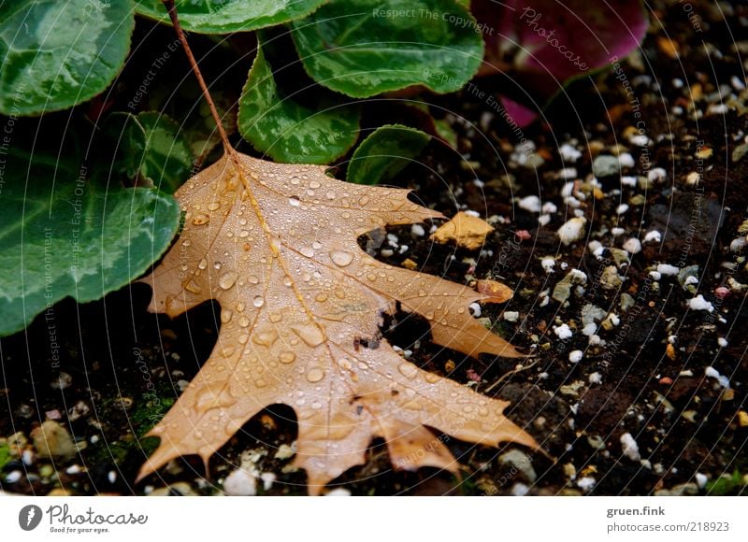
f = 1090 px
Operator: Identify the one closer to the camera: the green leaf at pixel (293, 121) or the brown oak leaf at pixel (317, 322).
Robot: brown oak leaf
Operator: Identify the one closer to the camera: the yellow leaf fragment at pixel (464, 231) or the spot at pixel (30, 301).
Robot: spot at pixel (30, 301)
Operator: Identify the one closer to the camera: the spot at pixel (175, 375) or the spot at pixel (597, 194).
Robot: spot at pixel (175, 375)
